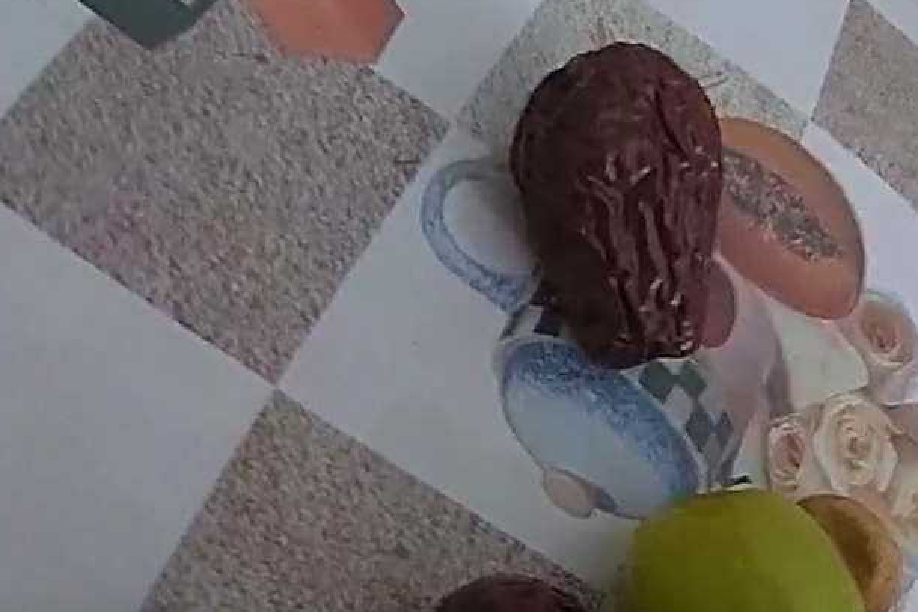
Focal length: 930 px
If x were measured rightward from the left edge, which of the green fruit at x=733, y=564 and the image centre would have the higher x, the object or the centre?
the object
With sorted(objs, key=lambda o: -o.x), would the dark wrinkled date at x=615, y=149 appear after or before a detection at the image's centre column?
before
